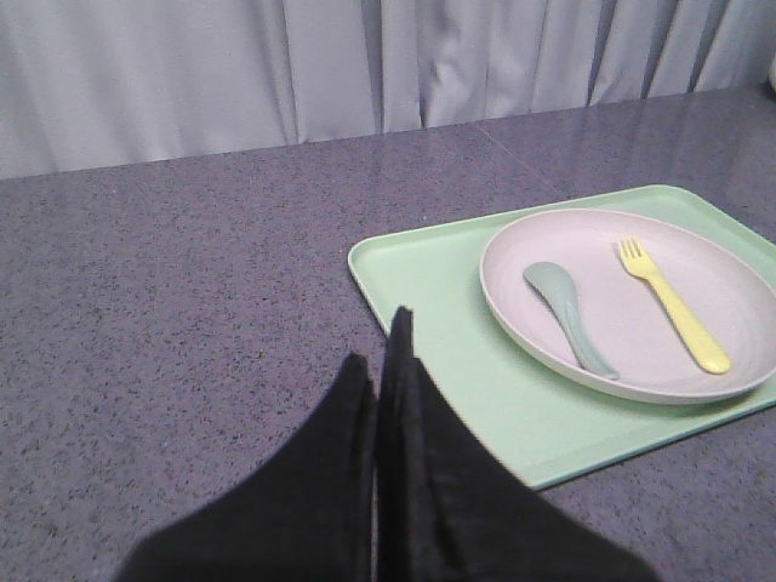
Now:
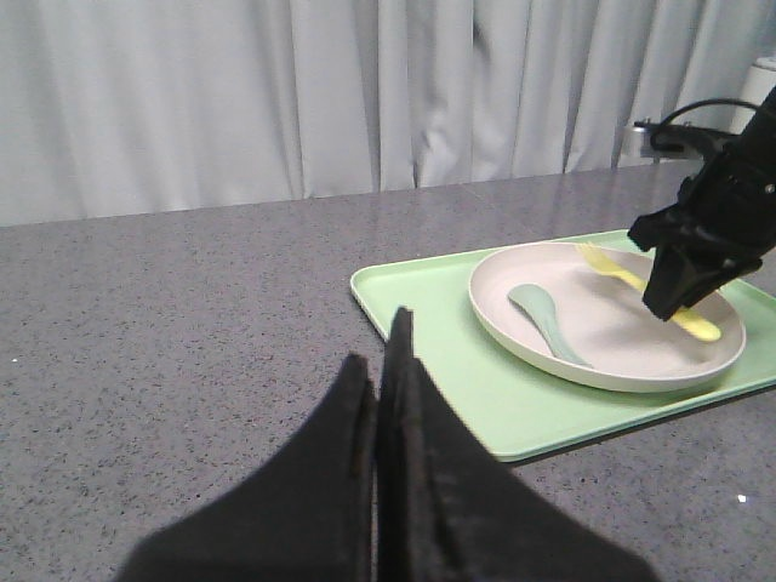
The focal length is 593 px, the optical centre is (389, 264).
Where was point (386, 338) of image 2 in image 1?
[386, 332]
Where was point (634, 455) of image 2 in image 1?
[661, 479]
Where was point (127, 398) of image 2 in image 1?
[101, 409]
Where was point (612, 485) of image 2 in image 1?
[636, 518]
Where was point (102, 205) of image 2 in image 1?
[74, 157]
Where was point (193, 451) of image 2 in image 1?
[172, 478]
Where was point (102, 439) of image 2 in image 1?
[72, 463]
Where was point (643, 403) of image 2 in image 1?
[672, 412]
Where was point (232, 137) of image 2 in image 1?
[214, 77]
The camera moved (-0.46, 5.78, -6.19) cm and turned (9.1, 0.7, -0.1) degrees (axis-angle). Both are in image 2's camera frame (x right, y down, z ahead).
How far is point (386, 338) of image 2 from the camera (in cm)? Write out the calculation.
In image 1: (386, 332)
Lens distortion: small
Corrected for the turn = (386, 332) rotated by (-9.1, -0.7, 0.1) degrees = (378, 430)
Disparity in y = 430 - 338 = 92 px
Pixels from centre = 430 - 264 = 166 px
Depth = (focal length * move down - pixels from centre * move ahead) / disparity = (593 * 5.78 - 166 * (-6.19)) / 92 = (3427.54 - (-1027.54)) / 92 = 4455.08 / 92 = 48.4 cm
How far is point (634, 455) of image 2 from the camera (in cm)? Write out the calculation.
In image 1: (661, 479)
Lens distortion: small
Corrected for the turn = (661, 479) rotated by (-9.1, -0.7, 0.1) degrees = (672, 592)
Disparity in y = 592 - 455 = 137 px
Pixels from centre = 592 - 264 = 328 px
Depth = (focal length * move down - pixels from centre * move ahead) / disparity = (593 * 5.78 - 328 * (-6.19)) / 137 = (3427.54 - (-2030.32)) / 137 = 5457.86 / 137 = 39.8 cm
